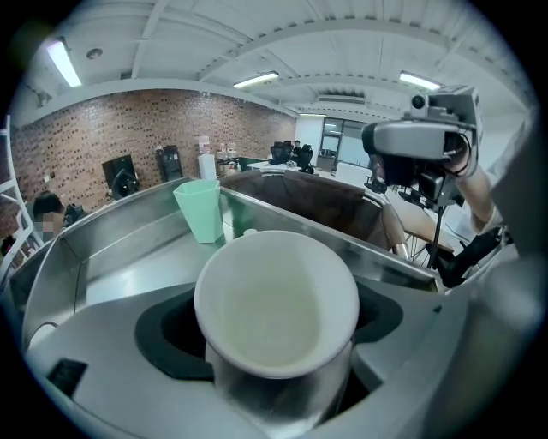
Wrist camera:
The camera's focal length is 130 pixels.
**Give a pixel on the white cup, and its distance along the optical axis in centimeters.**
<276, 296>, 9 centimetres

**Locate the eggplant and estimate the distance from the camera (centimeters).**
eggplant not found

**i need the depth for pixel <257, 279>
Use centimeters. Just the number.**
9

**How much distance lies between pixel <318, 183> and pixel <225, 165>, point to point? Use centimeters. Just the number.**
337

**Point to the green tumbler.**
<201, 211>

